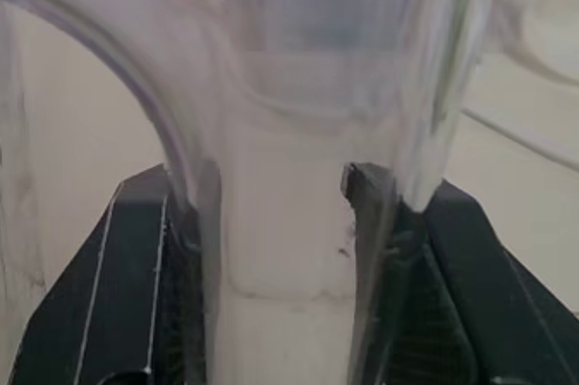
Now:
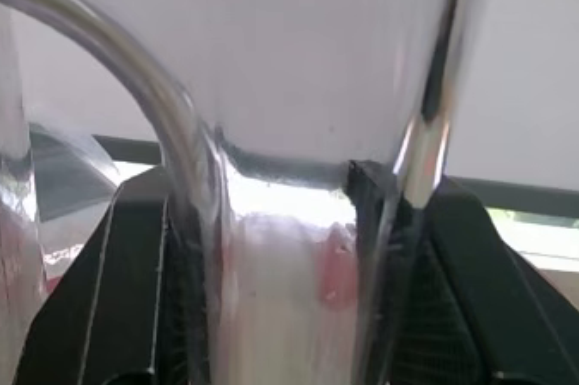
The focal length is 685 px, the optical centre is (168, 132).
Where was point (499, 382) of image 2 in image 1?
on the gripper
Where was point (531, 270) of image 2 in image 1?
on the gripper
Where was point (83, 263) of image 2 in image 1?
on the gripper
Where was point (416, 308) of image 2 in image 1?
on the gripper
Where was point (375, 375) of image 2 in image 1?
on the gripper
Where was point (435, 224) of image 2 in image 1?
on the gripper
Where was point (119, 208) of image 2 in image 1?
on the gripper
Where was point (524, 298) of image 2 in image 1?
on the gripper
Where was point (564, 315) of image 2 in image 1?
on the gripper
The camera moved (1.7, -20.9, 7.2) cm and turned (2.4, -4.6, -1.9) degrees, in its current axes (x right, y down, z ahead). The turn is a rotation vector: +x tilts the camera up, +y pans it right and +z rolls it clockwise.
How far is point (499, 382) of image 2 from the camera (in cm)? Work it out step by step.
Same point in image 1: it moves with the camera, so can't triangulate
Depth ≈ 6.0 cm
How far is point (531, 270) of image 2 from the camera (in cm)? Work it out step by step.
Same point in image 1: it moves with the camera, so can't triangulate
Depth ≈ 7.1 cm
